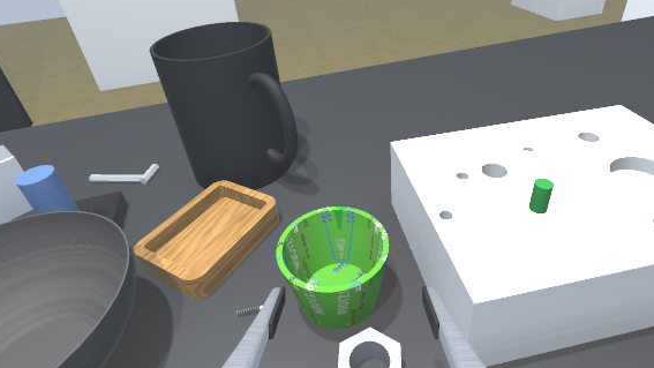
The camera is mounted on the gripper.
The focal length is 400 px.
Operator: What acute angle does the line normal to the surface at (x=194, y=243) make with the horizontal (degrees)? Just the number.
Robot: 90
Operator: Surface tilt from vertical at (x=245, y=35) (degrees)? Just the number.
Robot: 0
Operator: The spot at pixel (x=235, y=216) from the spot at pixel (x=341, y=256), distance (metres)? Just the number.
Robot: 0.10
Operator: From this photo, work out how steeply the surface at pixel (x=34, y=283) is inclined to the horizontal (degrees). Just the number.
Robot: 49
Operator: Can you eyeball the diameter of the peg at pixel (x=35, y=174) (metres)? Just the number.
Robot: 0.02
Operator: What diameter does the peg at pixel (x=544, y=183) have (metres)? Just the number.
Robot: 0.01
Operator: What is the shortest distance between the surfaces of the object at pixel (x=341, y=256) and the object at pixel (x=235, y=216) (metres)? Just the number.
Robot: 0.05
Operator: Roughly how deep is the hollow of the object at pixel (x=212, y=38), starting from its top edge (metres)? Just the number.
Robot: 0.12
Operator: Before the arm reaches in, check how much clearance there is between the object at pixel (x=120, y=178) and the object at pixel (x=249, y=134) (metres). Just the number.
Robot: 0.04
